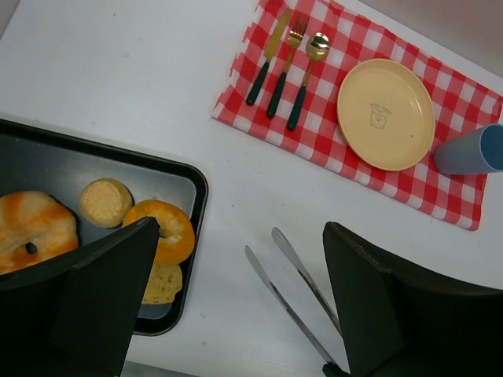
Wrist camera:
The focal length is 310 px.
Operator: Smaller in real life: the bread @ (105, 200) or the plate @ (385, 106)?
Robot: The bread.
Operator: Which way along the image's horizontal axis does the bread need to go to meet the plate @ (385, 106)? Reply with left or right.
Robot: Right.
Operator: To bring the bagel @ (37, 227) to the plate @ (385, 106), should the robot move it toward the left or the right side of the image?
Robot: Right.
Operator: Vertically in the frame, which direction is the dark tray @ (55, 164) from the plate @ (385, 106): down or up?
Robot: Down.
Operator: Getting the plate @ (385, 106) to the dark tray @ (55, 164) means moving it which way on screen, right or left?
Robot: Left.
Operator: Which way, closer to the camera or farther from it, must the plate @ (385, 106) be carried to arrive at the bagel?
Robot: Closer.
